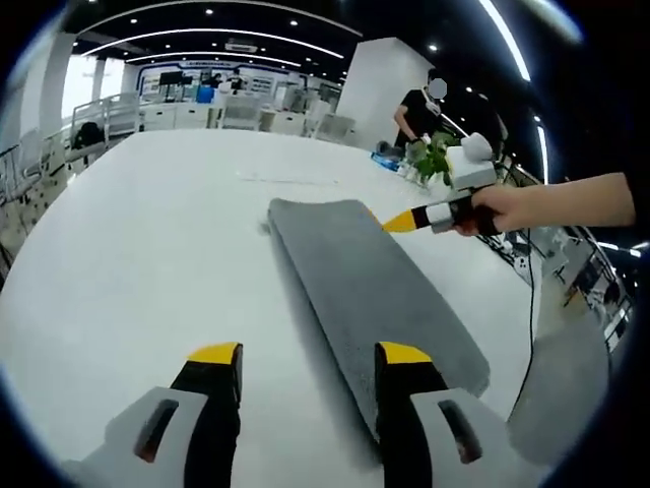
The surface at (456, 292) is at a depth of 30.3 centimeters.
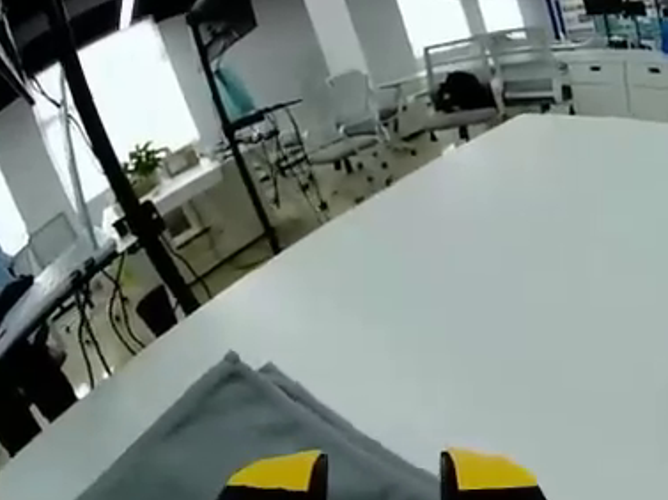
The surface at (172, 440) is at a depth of 26.0 centimeters.
